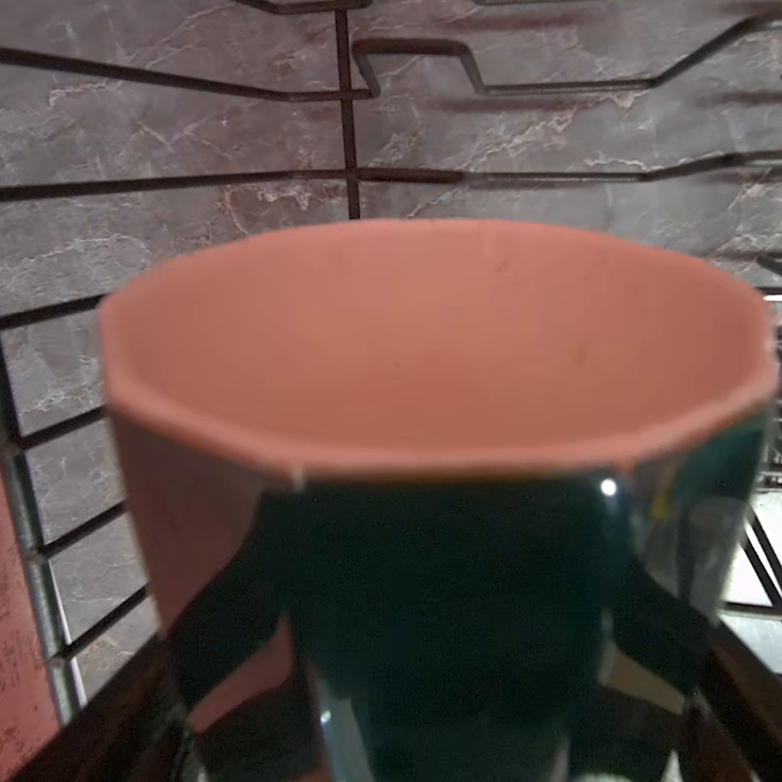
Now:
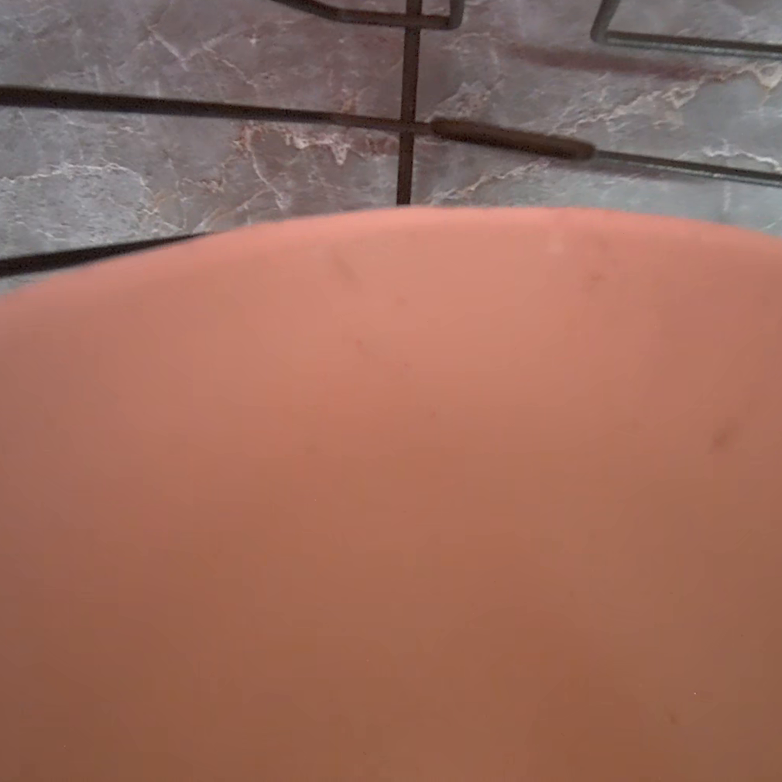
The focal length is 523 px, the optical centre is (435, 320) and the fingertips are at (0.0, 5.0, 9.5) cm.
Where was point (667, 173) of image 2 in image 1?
[560, 183]
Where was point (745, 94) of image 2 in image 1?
[608, 115]
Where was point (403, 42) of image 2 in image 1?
[341, 110]
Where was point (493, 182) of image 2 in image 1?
[428, 207]
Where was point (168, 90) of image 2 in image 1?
[158, 169]
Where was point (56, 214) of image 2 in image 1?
[71, 282]
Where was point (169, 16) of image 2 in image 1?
[155, 111]
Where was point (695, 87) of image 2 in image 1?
[570, 115]
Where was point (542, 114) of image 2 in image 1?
[458, 150]
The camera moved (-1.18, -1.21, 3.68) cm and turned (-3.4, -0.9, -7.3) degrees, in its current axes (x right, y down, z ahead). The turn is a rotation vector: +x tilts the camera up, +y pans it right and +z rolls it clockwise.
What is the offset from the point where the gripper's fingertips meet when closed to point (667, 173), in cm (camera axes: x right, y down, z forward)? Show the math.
In image 1: (560, 183)
Lens distortion: small
Without the rotation = (560, 183) rotated by (3.4, 0.9, 7.3) degrees = (590, 167)
Disparity in x = 590 − 667 = -77 px
Pixels from centre = 590 − 435 = 155 px
Depth = (focal length × move right − pixels from centre × move ahead) / disparity = (523 × (-1.18) − 155 × 3.68) / (-77) = (-617.14 − 570.4) / (-77) = -1187.54 / (-77) = 15.4 cm
Right of the camera ≈ 6.9 cm
Down from the camera ≈ -4.1 cm
Offset = (right, down, depth) − fingertips = (6.9, -4.1, 15.4) − (0.0, 5.0, 9.5) = (6.9, -9.1, 5.9) cm
Would the fingertips close on that exact spot? no
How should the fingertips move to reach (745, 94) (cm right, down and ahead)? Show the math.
In image 1: (608, 115)
Lens distortion: small
Without the rotation = (608, 115) rotated by (3.4, 0.9, 7.3) degrees = (649, 102)
Disparity in x = 649 − 745 = -96 px
Pixels from centre = 649 − 435 = 214 px
Depth = (focal length × move right − pixels from centre × move ahead) / disparity = (523 × (-1.18) − 214 × 3.68) / (-96) = (-617.14 − 787.52) / (-96) = -1404.66 / (-96) = 14.6 cm
Right of the camera ≈ 8.7 cm
Down from the camera ≈ -6.0 cm
Offset = (right, down, depth) − fingertips = (8.7, -6.0, 14.6) − (0.0, 5.0, 9.5) = (8.7, -11.0, 5.1) cm
Would the fingertips close on that exact spot? no
